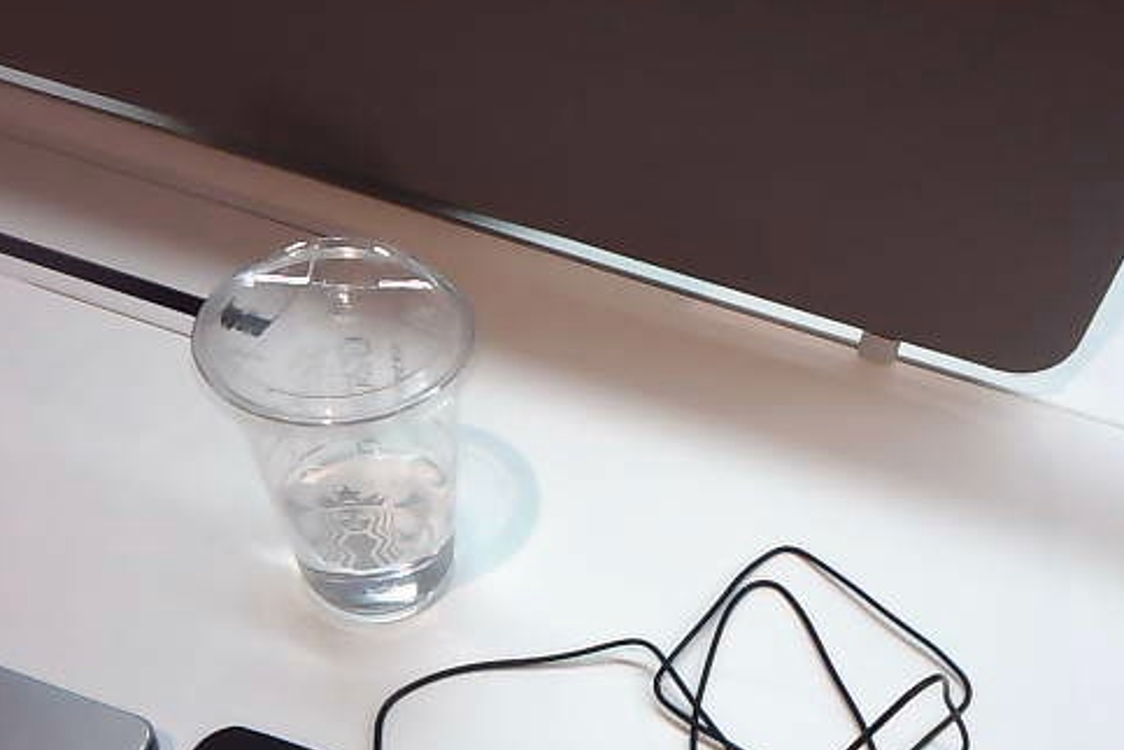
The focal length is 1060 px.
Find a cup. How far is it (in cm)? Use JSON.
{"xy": [333, 345], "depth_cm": 37.9}
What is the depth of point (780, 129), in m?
0.523
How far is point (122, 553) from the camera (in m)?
0.479
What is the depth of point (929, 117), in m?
0.492
